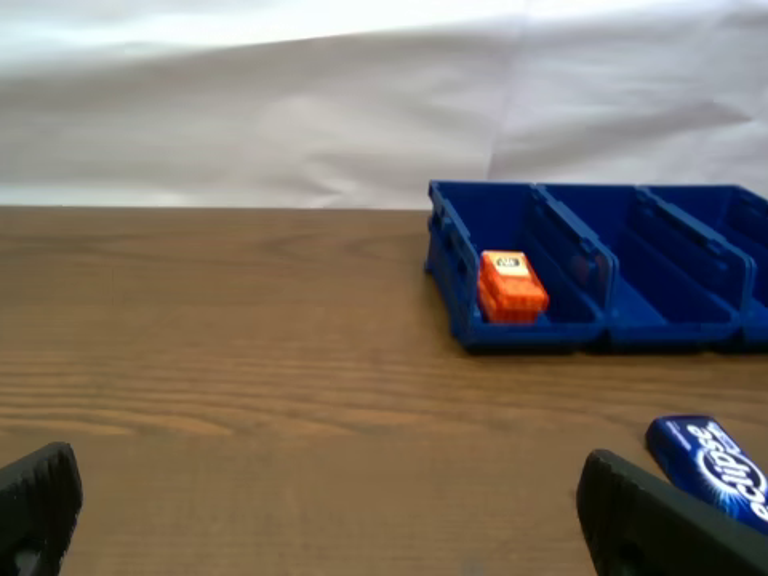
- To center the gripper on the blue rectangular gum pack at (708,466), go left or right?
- right
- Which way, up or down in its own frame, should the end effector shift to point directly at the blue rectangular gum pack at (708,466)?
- down
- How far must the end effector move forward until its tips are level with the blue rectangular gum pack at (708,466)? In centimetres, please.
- approx. 14.6 centimetres
